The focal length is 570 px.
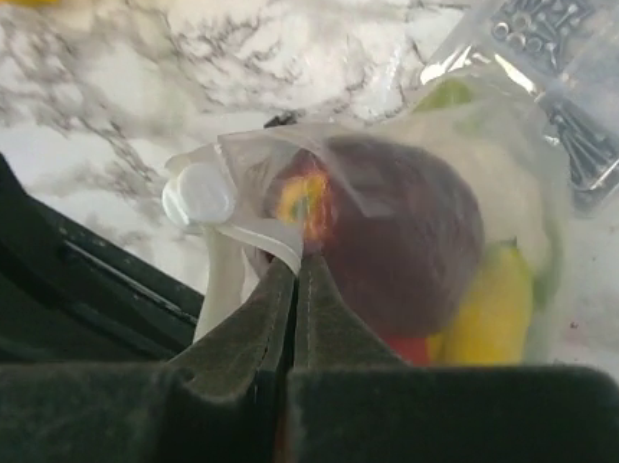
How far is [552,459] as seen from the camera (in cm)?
3.1

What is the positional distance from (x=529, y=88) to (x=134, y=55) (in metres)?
0.337

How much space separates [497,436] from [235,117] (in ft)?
1.448

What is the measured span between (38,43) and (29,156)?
112 mm

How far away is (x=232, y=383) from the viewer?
7.2cm

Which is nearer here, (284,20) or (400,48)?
(400,48)

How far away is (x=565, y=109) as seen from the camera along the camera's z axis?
0.339 meters

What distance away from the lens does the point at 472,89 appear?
0.345 metres

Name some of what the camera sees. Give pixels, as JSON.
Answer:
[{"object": "white slider", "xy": [200, 194]}]

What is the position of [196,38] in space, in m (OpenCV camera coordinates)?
(-0.095, -0.163, 0.466)

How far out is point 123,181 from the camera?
51.3 centimetres

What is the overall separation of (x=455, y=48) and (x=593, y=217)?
142mm

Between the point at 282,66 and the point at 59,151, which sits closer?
the point at 282,66

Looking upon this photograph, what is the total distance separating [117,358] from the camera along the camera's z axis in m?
0.190

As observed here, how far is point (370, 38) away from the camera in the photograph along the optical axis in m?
0.399

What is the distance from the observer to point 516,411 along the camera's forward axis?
33 mm

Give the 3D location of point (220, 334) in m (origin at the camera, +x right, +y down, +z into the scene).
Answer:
(-0.014, 0.017, 0.094)

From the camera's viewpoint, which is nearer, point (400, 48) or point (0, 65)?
point (400, 48)
